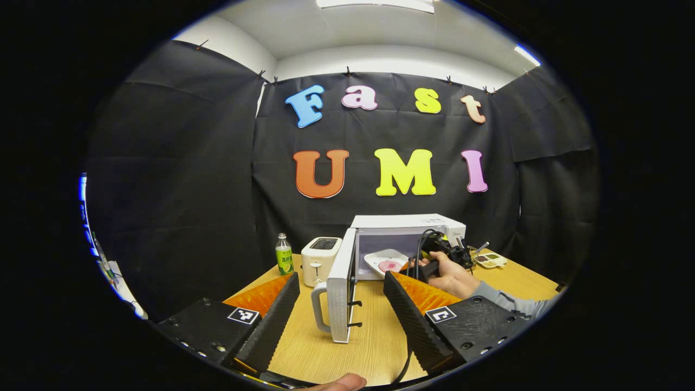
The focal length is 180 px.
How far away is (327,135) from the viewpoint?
931 mm

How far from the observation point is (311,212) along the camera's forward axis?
0.923 meters

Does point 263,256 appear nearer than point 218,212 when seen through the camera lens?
No

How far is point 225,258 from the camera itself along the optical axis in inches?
27.57

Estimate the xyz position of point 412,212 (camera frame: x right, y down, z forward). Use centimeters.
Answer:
(36.1, 8.7, 88.5)

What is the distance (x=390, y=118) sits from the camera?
0.911m

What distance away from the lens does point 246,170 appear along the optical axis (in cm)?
86.5

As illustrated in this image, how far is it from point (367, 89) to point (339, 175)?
689 mm

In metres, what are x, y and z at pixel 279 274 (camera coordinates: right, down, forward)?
(-0.266, 0.345, 0.596)

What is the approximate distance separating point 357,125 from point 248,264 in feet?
3.673

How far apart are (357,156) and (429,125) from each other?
509mm

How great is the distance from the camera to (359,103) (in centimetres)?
92.0

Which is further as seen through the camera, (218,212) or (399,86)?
(399,86)

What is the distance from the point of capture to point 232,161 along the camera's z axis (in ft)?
2.535

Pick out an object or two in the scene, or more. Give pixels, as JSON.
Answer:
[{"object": "grey sleeve", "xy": [502, 302]}]

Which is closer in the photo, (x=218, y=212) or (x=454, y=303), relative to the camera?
(x=454, y=303)

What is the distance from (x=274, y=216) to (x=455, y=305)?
99.9 centimetres

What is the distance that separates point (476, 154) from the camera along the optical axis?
821 millimetres
